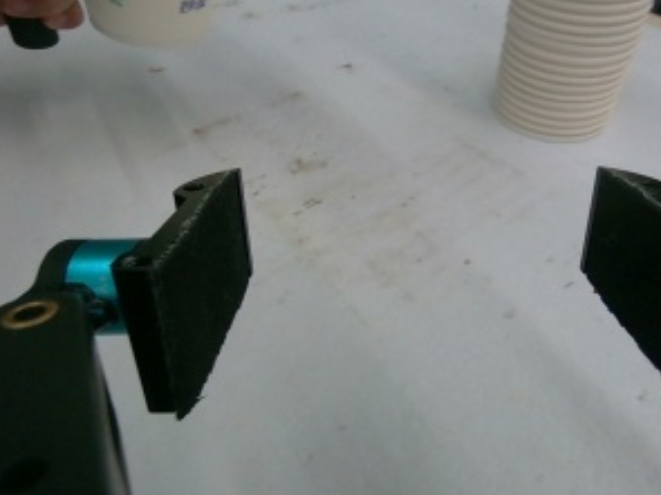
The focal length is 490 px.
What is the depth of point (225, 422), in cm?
16.9
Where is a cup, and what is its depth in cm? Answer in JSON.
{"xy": [149, 7], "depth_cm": 20.4}
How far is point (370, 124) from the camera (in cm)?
29.8
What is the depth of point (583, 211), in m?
0.244
